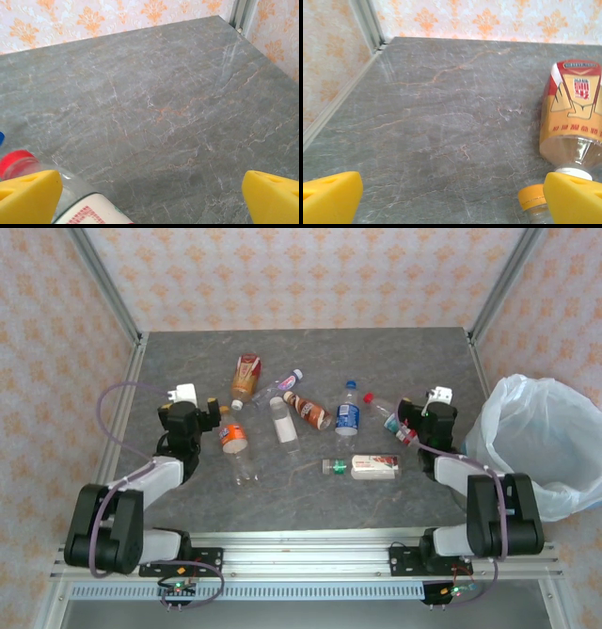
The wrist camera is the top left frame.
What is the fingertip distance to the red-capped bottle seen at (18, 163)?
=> 0.151 m
